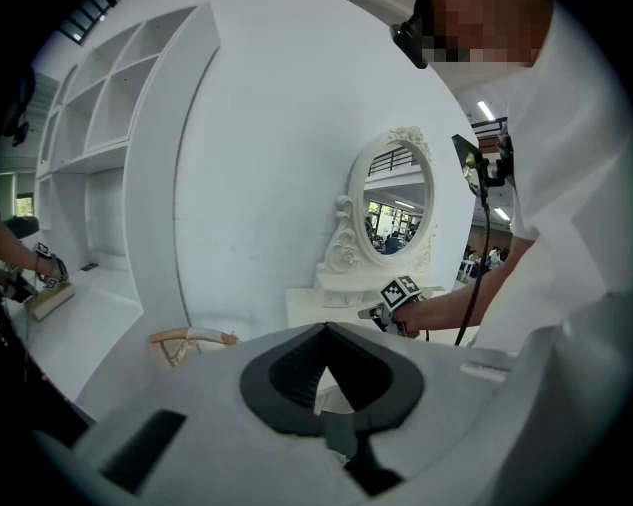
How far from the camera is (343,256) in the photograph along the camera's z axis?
63.7cm

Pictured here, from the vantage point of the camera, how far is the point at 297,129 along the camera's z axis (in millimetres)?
502

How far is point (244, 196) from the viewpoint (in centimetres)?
54.1

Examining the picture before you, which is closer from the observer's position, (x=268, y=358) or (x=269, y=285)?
(x=268, y=358)

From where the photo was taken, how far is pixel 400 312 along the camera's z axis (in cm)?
32.4

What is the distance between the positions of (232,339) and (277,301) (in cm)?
28.0

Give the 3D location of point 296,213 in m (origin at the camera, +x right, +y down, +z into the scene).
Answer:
(-0.082, -0.162, 0.602)

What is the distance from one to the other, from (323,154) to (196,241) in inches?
25.20

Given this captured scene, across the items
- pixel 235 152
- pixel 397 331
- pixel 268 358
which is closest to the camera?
pixel 268 358

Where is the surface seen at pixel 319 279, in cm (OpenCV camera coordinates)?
(1.2, 10.8, 60.7)

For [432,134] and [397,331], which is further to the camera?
[432,134]

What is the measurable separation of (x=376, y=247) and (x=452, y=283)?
93.2 cm

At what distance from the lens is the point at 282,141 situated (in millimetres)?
508

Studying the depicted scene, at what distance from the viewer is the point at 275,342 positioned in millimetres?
80

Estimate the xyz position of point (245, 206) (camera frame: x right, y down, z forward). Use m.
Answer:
(-0.281, -0.184, 0.553)

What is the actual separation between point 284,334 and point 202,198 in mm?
657

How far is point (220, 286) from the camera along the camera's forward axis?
0.612m

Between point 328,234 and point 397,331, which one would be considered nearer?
point 397,331

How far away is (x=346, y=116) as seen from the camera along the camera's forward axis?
20.31 inches

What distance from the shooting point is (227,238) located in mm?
569

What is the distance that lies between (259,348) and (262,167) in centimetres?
61.9

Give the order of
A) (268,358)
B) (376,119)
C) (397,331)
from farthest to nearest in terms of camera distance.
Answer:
(376,119) > (397,331) > (268,358)

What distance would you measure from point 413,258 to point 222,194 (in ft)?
3.256
